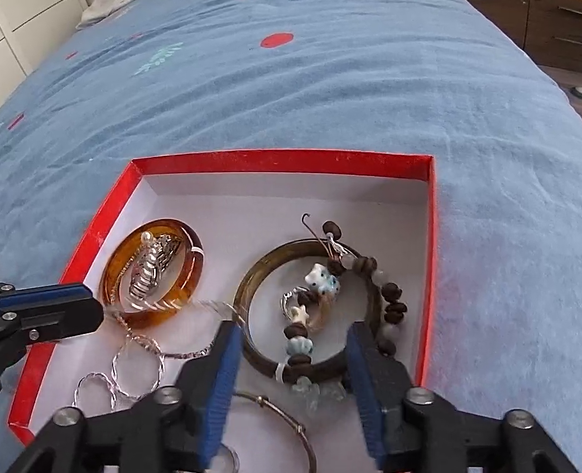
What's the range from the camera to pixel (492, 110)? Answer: 22.5 centimeters
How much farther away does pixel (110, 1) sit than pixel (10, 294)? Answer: 94.1 centimeters
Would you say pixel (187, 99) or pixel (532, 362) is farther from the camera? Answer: pixel (187, 99)
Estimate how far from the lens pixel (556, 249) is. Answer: 14.7 centimeters
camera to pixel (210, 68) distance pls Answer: 36.8 centimeters
